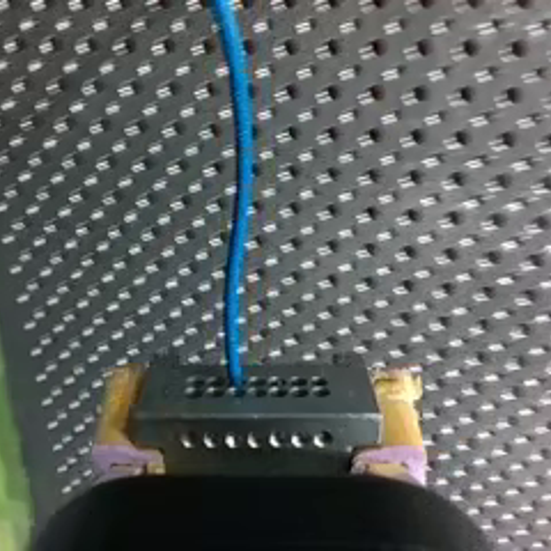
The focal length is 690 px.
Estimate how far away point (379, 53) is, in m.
0.314
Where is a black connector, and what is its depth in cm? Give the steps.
Location: (255, 421)
Opposite edges: (129, 415), (379, 415)
Size in the image = 379 - 129 = 250 px
Real size ≈ 4.1 cm
Depth = focal length · real size / size in the image = 690 · 4.1 / 250 = 11.3 cm
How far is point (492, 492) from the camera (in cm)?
41.5
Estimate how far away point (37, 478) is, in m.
0.509
